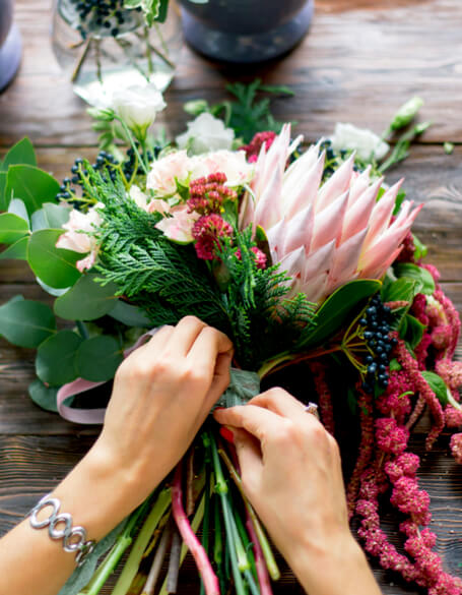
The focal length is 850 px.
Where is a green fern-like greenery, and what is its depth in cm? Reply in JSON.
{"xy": [196, 281], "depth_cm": 66.0}
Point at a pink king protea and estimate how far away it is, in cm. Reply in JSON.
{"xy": [323, 218], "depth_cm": 63.0}
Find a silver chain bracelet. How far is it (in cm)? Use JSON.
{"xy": [65, 533], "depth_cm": 60.2}
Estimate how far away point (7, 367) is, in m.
0.817
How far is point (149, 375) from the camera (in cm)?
62.8
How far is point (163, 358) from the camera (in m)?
0.630
